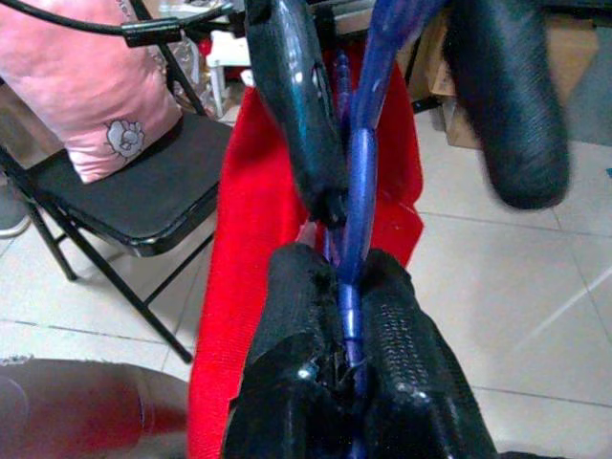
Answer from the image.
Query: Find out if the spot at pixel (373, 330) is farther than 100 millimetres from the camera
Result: no
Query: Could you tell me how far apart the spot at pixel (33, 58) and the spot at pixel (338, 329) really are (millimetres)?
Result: Looks like 775 millimetres.
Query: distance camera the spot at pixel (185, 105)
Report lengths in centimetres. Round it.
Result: Estimated at 107 centimetres.
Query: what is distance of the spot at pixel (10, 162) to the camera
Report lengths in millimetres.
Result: I'd say 710 millimetres.
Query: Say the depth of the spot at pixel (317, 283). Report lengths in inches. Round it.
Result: 3 inches or so.
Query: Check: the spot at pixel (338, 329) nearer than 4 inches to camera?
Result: yes
